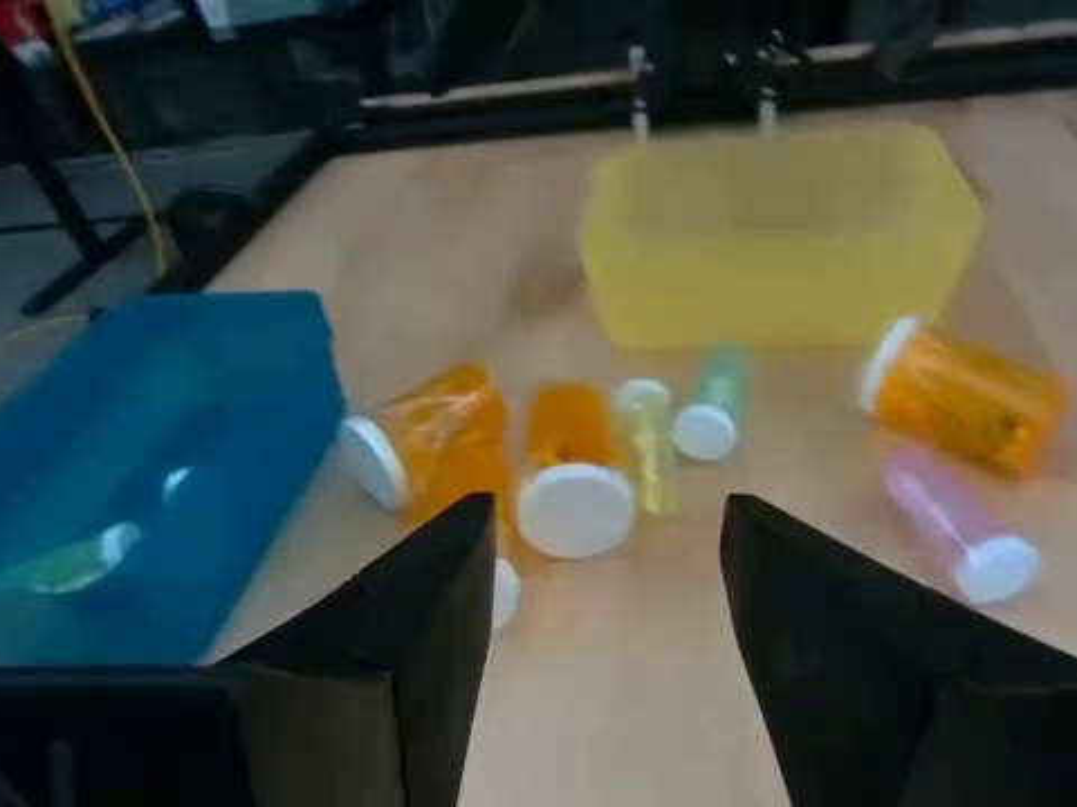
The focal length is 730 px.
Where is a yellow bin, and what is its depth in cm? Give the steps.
Location: (770, 243)
Edges: (584, 254), (978, 226)
Size in the image = sqrt((978 - 584)^2 + (254 - 226)^2) = 395 px
Actual size ≈ 17.7 cm
Distance from the camera = focal length * actual size / size in the image = 730 * 17.7 / 395 = 32.7 cm
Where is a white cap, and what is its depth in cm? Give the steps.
Location: (575, 496)
Edges: (517, 509), (633, 509)
Size in the image = 633 - 517 = 116 px
Actual size ≈ 4.5 cm
Distance from the camera = focal length * actual size / size in the image = 730 * 4.5 / 116 = 28.3 cm
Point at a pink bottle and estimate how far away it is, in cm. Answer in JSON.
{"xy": [990, 559], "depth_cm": 24.0}
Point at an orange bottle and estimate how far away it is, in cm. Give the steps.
Location: (979, 404)
Edges: (942, 447), (980, 351)
Size in the image = sqrt((980 - 942)^2 + (447 - 351)^2) = 103 px
Actual size ≈ 4.2 cm
Distance from the camera = focal length * actual size / size in the image = 730 * 4.2 / 103 = 29.8 cm
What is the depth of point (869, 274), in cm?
33.4
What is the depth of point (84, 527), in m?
0.35
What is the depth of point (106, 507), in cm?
36.2
